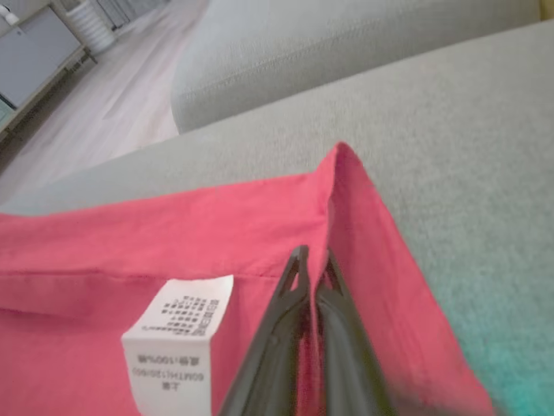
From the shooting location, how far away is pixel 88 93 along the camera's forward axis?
2.158 meters

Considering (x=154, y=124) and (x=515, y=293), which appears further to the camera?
(x=154, y=124)

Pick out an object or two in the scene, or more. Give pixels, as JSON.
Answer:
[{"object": "care label", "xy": [180, 335]}]

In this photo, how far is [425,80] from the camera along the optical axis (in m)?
0.183

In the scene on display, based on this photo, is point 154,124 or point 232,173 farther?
point 154,124

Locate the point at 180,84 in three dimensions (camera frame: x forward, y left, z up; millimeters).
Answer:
(478, 150, 193)

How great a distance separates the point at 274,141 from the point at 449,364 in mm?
165

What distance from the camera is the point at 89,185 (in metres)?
0.290

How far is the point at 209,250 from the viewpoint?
0.132 metres

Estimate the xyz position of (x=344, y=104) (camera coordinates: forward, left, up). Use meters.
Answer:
(0.201, -0.048, 0.072)

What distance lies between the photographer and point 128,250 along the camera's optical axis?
0.147m

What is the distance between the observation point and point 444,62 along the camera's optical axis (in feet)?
0.634

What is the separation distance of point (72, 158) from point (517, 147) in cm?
178.6

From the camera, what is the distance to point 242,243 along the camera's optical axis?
129 millimetres

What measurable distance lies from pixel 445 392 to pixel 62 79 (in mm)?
3431

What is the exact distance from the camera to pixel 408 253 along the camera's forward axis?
10.4cm

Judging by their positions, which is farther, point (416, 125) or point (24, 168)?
point (24, 168)

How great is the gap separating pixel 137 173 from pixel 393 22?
34.5cm
